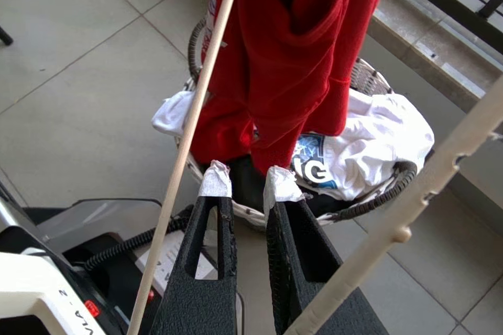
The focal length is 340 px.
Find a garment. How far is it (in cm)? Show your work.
Pixel: (341, 164)
Edge pixels: (317, 192), (412, 105)
Apparent size = sqrt((412 - 317)^2 + (192 - 105)^2) = 129 px
Actual size ≈ 20.9 cm
Distance = focal length * actual size / apparent size = 340 * 20.9 / 129 = 55.1 cm
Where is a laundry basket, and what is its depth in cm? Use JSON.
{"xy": [370, 84], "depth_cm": 59.9}
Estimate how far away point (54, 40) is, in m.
1.07
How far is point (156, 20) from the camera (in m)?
1.08
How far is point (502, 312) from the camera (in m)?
0.77
